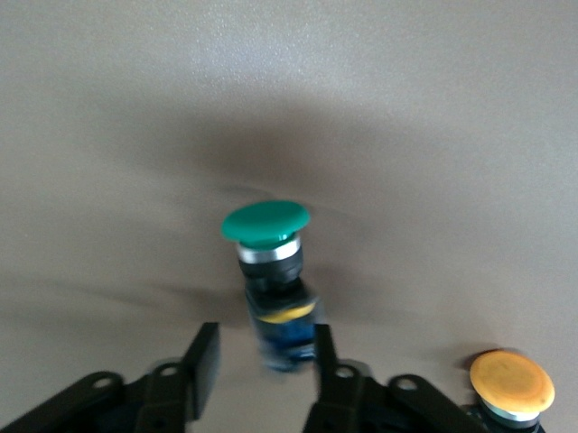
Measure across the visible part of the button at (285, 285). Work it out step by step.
Real size ≈ 7.4 cm
Edges: (259, 203), (310, 360)
Size in pixels = √((310 - 259)² + (360 - 203)²) = 165 px
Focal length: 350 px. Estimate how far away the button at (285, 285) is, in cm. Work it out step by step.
Depth = focal length · real size / size in pixels = 350 · 7.4 / 165 = 15.7 cm
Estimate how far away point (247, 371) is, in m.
0.207
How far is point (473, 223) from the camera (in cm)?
18.0
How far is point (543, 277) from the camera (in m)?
0.192
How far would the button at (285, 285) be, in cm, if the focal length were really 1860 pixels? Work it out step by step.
Depth = focal length · real size / size in pixels = 1860 · 7.4 / 165 = 83.4 cm
